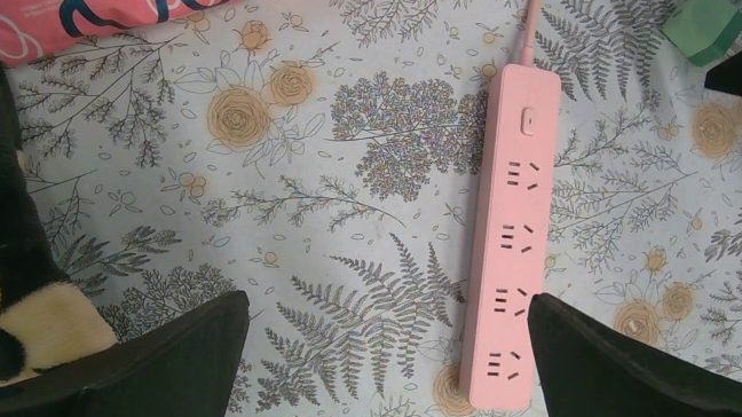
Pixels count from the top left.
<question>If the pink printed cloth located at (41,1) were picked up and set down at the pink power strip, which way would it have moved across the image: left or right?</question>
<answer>right</answer>
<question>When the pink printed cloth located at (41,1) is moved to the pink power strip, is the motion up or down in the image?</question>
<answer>down</answer>
